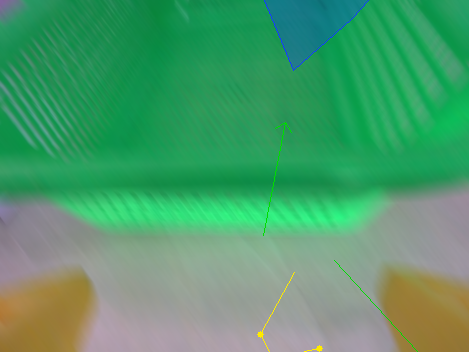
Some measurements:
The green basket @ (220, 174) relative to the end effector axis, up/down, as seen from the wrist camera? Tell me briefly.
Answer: Looks like 3.5cm up.
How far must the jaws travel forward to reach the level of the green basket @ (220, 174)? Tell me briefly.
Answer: Roughly 1.0cm ahead of the tips.
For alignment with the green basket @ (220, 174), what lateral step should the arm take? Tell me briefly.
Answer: About 0.5cm left, I think.
